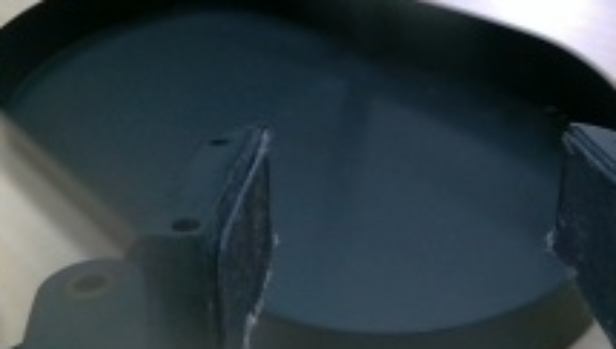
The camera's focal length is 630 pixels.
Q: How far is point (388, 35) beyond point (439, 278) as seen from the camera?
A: 94 mm
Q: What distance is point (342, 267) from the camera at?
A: 194 mm
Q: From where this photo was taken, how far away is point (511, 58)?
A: 238 mm
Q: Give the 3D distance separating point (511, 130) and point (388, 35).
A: 77 mm
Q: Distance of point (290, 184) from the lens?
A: 229 mm
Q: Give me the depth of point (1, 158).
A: 270 mm
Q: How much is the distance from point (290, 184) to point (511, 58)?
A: 99 mm
